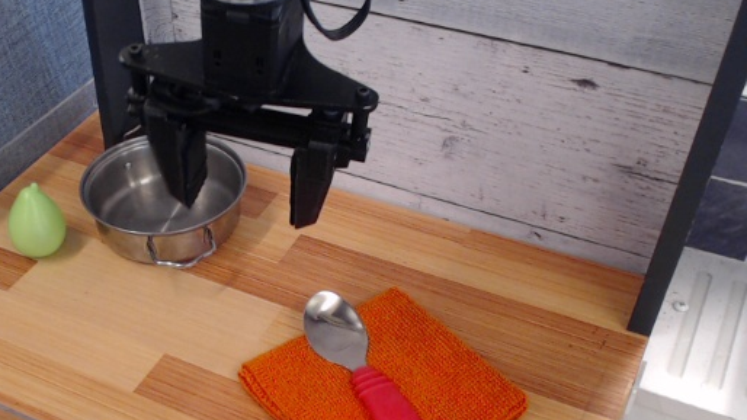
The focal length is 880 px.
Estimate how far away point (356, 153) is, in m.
0.352
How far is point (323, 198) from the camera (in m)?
0.365
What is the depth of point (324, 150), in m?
0.342
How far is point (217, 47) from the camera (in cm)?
32.1
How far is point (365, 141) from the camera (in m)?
0.346
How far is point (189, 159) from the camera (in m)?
0.375
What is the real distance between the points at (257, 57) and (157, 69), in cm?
4.6
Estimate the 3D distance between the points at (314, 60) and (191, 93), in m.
0.053
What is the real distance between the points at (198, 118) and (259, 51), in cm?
5.0
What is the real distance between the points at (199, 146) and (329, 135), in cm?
7.0
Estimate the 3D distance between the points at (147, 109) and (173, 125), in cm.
1.2
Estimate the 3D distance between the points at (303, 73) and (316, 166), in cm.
3.6
